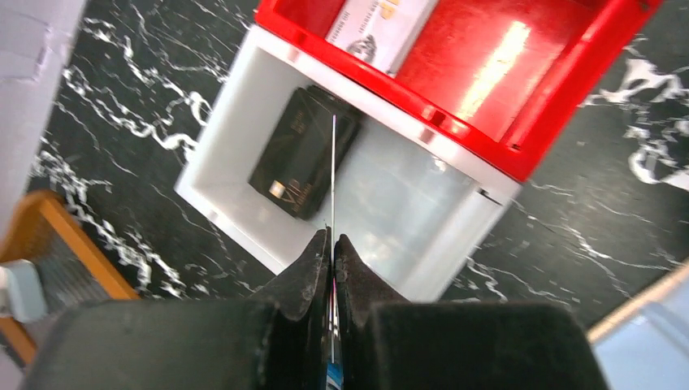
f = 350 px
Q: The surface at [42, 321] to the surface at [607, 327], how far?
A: 53.6 cm
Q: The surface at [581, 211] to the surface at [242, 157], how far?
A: 23.2 cm
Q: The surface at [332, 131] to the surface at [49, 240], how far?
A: 35.7 cm
